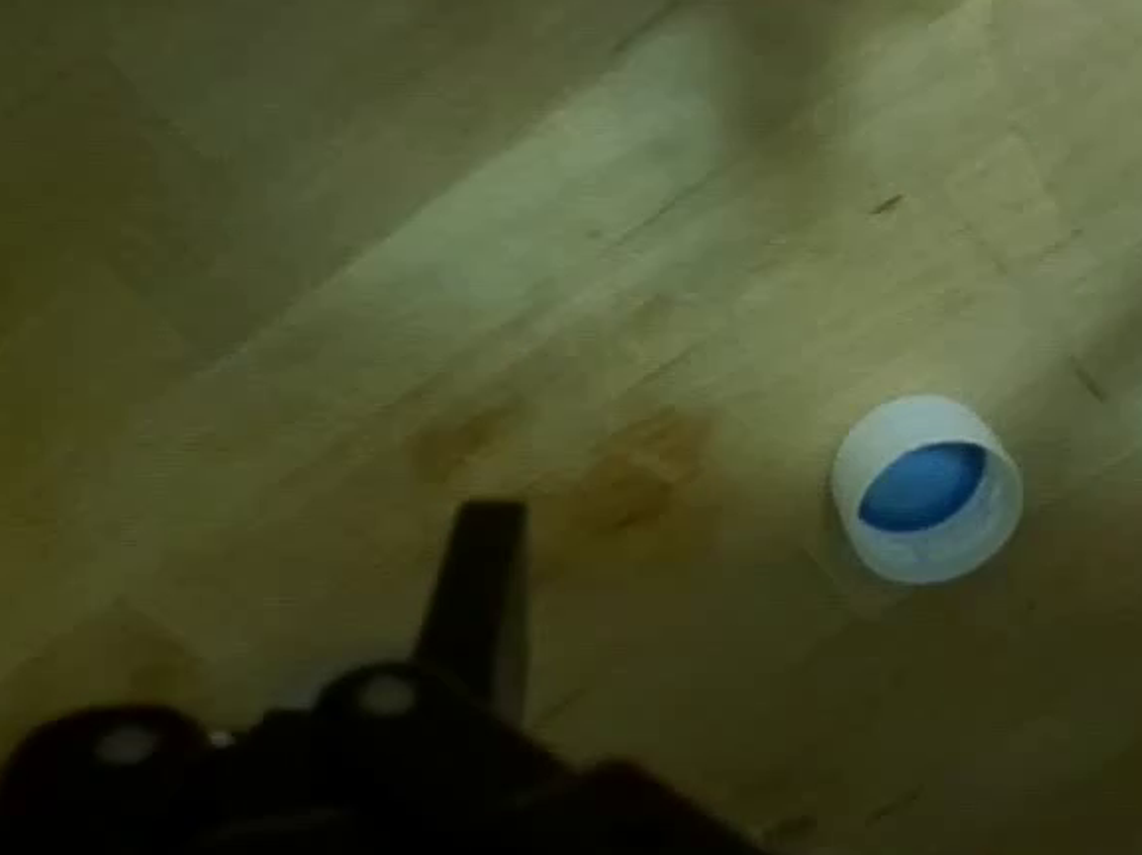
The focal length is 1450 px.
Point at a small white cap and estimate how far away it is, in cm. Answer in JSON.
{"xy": [879, 466], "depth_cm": 24.7}
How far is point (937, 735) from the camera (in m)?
0.292
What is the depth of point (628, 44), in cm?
21.0
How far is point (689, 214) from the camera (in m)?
0.225
